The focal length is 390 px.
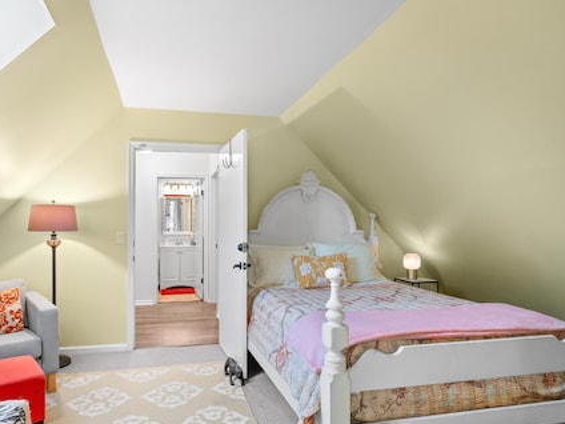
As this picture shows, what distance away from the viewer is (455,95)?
2.45m

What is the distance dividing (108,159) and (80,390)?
2.04m

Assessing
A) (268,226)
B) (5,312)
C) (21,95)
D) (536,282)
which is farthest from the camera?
(268,226)

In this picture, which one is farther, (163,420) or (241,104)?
(241,104)

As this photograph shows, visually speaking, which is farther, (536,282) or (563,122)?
(536,282)

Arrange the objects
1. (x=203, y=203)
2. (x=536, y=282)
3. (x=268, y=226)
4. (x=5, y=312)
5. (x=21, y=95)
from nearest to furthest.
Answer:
(x=21, y=95), (x=5, y=312), (x=536, y=282), (x=268, y=226), (x=203, y=203)

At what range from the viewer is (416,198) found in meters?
3.64

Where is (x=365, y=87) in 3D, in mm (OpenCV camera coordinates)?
(578, -887, 2927)

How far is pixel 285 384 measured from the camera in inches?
90.8

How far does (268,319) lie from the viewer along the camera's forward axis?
2.88m

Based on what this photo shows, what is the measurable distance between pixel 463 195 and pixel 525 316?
1.07 m

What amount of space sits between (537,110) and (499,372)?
1344 millimetres

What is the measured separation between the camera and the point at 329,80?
3.16m

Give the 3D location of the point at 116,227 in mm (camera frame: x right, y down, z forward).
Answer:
(-1609, 149, 3637)

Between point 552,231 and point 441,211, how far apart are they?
2.70 feet

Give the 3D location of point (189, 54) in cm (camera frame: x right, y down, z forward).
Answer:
(-63, -106, 261)

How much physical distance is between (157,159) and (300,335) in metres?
4.56

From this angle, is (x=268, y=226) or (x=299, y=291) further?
(x=268, y=226)

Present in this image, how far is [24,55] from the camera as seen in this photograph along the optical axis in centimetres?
190

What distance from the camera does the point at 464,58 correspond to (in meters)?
2.22

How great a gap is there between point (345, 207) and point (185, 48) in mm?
2462

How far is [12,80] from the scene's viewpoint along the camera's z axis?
197 cm

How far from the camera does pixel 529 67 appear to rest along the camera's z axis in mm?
2076
